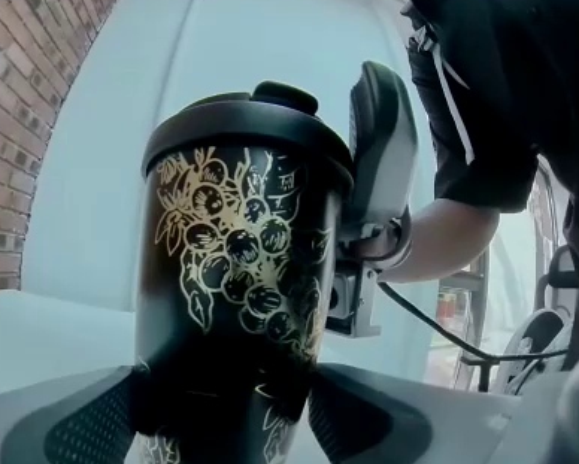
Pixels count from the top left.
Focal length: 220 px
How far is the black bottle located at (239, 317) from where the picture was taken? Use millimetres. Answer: ~70 mm
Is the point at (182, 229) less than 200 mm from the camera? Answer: Yep
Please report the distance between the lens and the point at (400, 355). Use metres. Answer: ~0.702 m
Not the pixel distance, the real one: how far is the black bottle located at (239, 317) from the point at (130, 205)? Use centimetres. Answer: ~60.1 cm
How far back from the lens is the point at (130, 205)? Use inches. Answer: ~19.8 in
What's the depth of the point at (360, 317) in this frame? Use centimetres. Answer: ~13.5 cm
